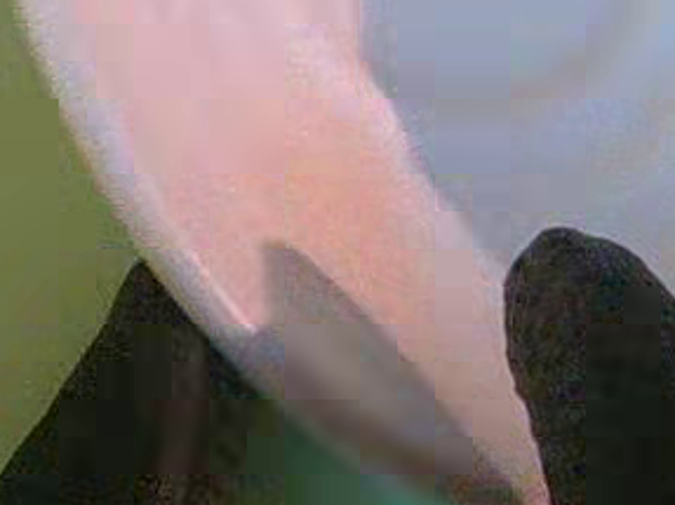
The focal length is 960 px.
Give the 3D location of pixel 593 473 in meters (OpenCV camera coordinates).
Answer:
(0.020, 0.018, 0.078)

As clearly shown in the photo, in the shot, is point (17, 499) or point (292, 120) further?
point (292, 120)

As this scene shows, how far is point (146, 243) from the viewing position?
0.079m

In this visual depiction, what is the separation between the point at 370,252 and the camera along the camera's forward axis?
0.105m

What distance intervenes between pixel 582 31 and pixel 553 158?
1.9cm

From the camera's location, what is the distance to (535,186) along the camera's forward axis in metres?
0.129

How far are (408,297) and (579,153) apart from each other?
0.145ft

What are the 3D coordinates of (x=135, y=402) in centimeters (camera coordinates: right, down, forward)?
(-1.5, 1.1, 7.2)

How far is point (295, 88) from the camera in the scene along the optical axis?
10.9 centimetres

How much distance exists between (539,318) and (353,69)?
0.136 feet

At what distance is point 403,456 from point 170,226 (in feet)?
0.102

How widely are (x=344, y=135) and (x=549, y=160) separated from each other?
3.4 centimetres

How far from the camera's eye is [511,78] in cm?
12.9

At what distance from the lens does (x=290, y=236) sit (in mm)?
94

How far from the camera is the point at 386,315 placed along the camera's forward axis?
101 mm

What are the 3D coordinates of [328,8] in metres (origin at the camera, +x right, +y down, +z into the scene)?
(-0.001, -0.029, 0.114)

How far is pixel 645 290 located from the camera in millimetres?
88

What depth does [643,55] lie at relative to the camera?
0.461 ft

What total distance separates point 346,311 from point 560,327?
21mm
